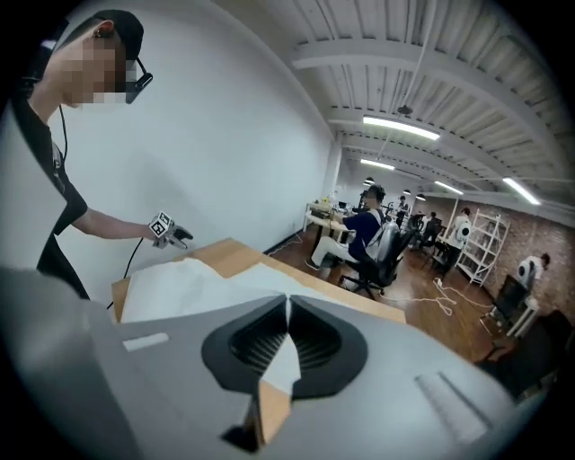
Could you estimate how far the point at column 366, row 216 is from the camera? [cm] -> 135 centimeters
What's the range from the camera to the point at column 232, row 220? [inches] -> 56 inches
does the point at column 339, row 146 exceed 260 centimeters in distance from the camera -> yes
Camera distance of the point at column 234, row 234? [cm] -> 152 centimeters
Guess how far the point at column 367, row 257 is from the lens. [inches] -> 54 inches
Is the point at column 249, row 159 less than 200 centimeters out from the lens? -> yes
